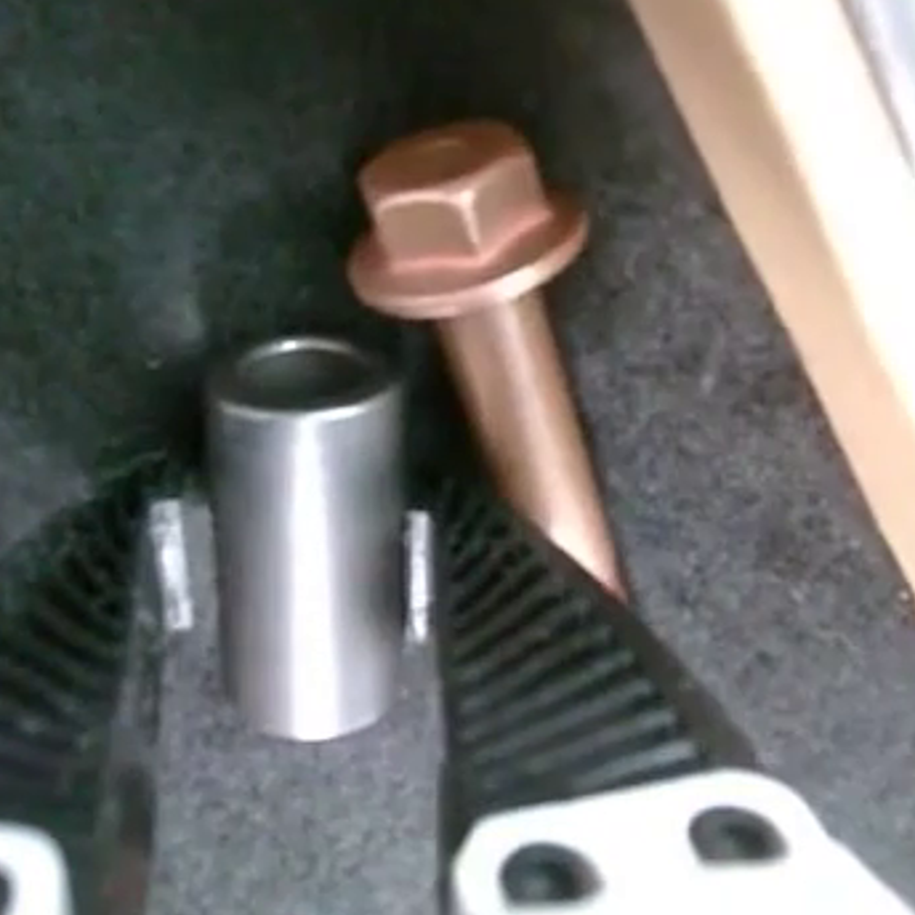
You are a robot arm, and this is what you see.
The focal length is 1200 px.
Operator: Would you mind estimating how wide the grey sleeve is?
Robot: Approx. 17 mm
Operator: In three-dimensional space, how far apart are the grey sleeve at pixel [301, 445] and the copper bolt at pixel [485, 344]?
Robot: Approx. 20 mm
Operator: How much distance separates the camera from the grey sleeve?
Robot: Approx. 104 mm
